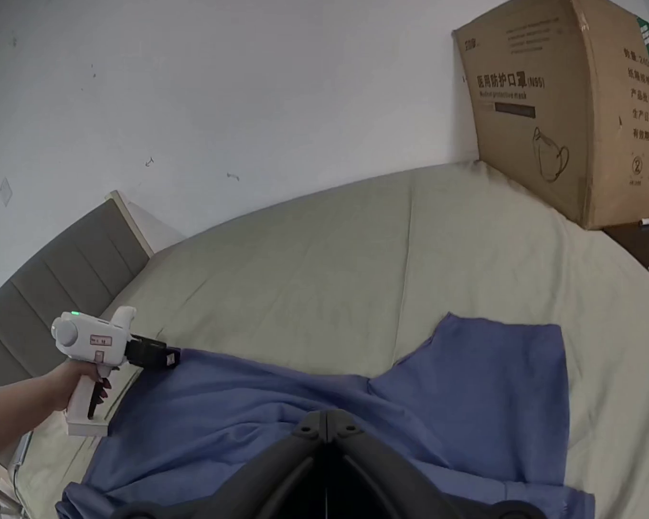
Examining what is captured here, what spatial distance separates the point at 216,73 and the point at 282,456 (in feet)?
3.632

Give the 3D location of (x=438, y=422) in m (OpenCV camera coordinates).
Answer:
(0.109, 0.149, 0.208)

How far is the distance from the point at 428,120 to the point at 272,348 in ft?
2.953

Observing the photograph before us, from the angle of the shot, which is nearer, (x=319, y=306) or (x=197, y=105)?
(x=319, y=306)

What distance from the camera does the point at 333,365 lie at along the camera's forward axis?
31.1 cm

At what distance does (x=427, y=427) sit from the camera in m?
0.207

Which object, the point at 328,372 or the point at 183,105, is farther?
the point at 183,105

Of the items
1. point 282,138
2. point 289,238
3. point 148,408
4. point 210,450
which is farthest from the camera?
point 282,138

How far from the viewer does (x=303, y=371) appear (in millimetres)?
315

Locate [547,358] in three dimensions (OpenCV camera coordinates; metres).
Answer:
(0.244, 0.096, 0.215)

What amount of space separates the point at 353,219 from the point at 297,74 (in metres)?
0.580

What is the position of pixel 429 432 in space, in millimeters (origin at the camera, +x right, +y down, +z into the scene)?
(98, 154, 201)

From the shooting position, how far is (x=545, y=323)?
0.840ft

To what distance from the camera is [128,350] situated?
0.322 m

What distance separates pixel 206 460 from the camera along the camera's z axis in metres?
0.226

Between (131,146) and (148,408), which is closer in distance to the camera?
(148,408)

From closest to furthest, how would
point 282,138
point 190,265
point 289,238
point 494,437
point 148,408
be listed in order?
point 494,437, point 148,408, point 289,238, point 190,265, point 282,138

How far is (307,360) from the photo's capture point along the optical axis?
32.9cm

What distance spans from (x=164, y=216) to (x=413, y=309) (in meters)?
1.170

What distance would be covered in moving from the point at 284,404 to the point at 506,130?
2.824 ft

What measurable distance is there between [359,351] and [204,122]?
39.25 inches

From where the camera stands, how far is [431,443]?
189 mm

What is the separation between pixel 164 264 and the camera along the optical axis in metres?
0.931
